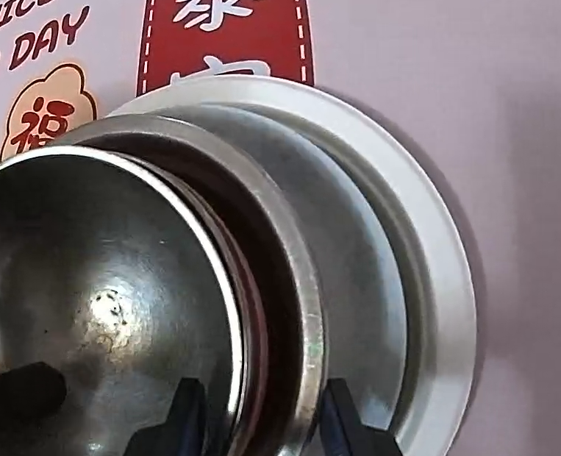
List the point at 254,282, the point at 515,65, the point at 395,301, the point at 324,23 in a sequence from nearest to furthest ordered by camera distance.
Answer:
the point at 254,282 < the point at 395,301 < the point at 515,65 < the point at 324,23

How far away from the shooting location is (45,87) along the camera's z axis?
0.834ft

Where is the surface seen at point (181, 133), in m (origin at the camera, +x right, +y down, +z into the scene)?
(-0.030, -0.030, 0.136)

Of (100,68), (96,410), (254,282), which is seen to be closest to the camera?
(254,282)

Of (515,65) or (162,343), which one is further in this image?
(515,65)

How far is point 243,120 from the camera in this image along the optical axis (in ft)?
0.576

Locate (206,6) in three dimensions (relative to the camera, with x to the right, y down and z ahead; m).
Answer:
(-0.041, -0.128, 0.235)

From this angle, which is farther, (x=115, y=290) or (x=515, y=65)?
(x=515, y=65)

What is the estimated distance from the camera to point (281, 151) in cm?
16.7

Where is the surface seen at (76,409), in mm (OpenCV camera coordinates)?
(-71, 62, 135)

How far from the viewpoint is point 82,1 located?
10.51 inches

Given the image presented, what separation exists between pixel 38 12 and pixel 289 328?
31.4 centimetres

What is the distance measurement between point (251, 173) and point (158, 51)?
0.151 m

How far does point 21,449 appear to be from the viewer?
11.9cm

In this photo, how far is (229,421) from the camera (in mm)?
100

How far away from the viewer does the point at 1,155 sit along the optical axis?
0.822ft

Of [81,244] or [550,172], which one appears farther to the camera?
[550,172]

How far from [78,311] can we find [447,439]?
14.0 cm

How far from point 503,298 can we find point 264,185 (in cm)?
11.0

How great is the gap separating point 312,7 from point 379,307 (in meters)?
0.158

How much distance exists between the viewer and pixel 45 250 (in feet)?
0.438

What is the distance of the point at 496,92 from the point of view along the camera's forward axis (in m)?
0.185

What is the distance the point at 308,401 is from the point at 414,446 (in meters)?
0.065
